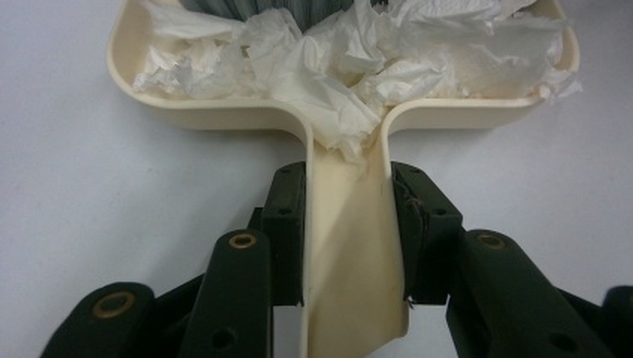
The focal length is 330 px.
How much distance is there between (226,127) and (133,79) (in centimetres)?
3.7

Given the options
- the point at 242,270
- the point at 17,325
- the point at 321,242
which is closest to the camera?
the point at 242,270

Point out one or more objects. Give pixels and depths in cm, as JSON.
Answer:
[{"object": "cream dustpan", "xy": [187, 112], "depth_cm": 9.9}]

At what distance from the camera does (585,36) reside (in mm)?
155

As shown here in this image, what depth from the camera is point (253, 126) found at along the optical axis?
108mm

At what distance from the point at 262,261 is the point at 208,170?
84 mm

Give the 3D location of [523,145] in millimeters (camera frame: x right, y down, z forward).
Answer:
(89, -15, 139)

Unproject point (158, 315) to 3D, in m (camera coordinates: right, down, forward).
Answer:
(-0.029, 0.025, 0.060)

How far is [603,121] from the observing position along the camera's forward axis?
0.143 meters

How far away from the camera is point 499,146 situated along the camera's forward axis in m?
0.139

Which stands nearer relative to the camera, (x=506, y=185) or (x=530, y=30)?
(x=530, y=30)

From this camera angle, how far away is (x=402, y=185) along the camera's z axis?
83mm

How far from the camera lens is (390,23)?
102 millimetres

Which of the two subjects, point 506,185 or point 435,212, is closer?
point 435,212

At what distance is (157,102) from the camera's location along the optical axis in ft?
0.319

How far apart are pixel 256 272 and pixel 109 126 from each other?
121 mm

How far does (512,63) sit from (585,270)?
0.286 ft

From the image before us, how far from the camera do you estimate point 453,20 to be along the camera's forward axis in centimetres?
9.9
